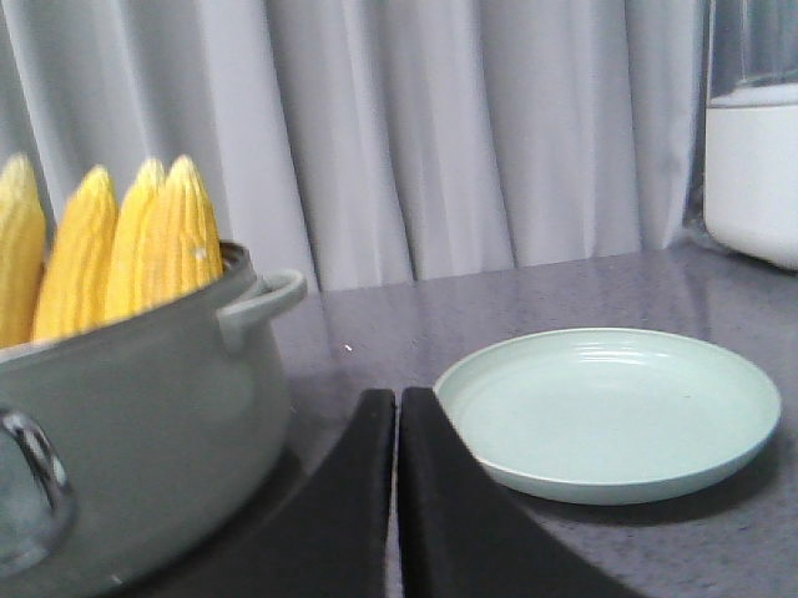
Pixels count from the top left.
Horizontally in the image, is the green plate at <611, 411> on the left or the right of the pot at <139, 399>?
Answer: right
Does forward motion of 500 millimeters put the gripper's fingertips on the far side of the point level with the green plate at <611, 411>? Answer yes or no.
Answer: yes
